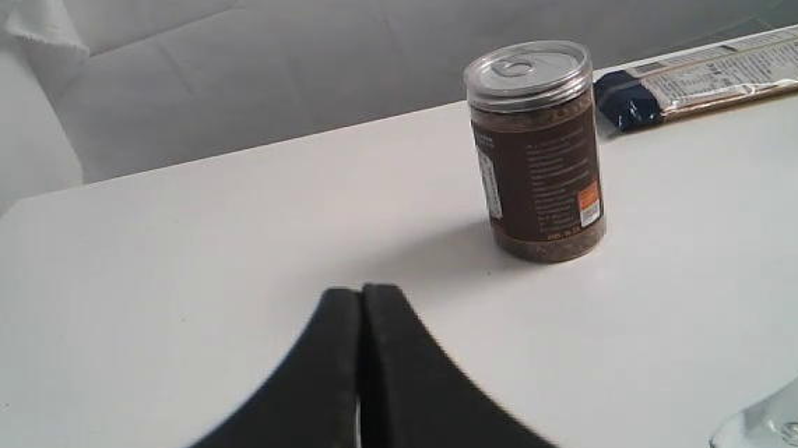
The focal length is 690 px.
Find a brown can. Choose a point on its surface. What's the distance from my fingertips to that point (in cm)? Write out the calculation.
Where the fingertips would meet: pixel (364, 364), depth ≈ 12.0 cm
Brown can: pixel (535, 150), depth ≈ 37.8 cm
Forward = object depth - fingertip depth = 37.8 - 12.0 = 25.8 cm
Right of the fingertips ≈ 9.8 cm
Down from the fingertips ≈ -4.9 cm
Straight-line distance = √(forward² + right² + down²) = √(25.8² + 9.8² + (-4.9)²) = 28.0 cm
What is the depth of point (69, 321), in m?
0.50
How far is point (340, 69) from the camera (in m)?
0.85
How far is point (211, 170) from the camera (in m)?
0.66
